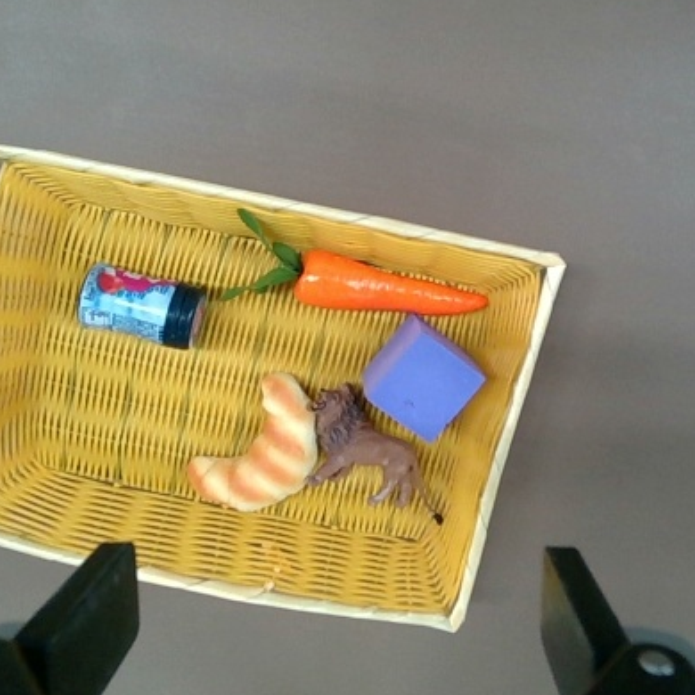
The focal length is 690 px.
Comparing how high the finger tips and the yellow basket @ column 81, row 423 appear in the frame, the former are lower.
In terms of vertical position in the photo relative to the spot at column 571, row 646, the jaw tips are further up.
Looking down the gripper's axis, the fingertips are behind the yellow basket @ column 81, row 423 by 378 mm.
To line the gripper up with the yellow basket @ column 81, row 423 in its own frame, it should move 233 mm left and 73 mm down.
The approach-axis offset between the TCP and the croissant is 348 mm.
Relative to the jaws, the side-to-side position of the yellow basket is 233 mm left.
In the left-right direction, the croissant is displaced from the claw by 92 mm left.
